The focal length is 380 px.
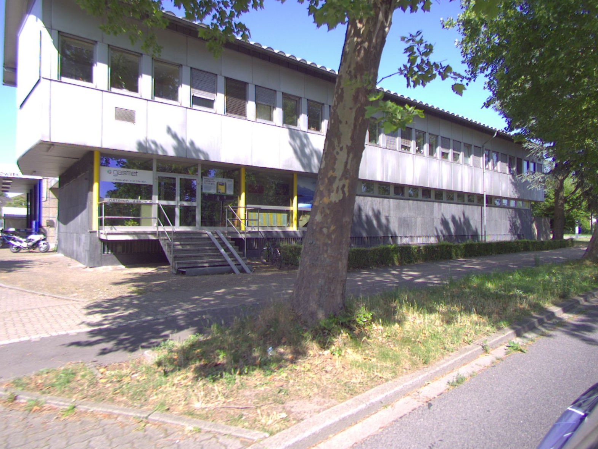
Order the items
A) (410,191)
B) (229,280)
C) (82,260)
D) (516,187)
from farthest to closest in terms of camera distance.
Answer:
(516,187)
(410,191)
(82,260)
(229,280)

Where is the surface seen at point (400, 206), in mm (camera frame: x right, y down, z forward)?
(6161, -1051, 23593)

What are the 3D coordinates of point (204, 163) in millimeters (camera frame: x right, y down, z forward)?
(-4032, -2477, 15908)

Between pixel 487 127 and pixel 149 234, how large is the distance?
2722cm

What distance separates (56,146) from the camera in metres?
12.1

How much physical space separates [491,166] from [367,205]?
14371mm

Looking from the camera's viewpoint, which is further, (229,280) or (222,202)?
(222,202)

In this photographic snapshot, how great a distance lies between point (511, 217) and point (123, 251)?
31.6 metres

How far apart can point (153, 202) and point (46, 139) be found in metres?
4.07

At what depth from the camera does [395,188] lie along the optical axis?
2345cm

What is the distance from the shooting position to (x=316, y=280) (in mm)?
10547

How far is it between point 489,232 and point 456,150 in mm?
7872

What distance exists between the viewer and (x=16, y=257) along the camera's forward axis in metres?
16.5

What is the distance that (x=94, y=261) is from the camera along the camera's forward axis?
12.5 metres

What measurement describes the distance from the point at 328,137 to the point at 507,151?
107ft

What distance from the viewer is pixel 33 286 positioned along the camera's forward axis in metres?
8.90

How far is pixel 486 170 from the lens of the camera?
2949cm

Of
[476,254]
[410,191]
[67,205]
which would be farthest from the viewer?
[410,191]

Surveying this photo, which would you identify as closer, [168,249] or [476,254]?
[168,249]

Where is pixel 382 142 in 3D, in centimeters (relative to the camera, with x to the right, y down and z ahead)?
(471, -448, 2179)

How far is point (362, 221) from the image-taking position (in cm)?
2136

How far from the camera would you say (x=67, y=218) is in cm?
1633

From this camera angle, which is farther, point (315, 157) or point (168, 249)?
point (315, 157)
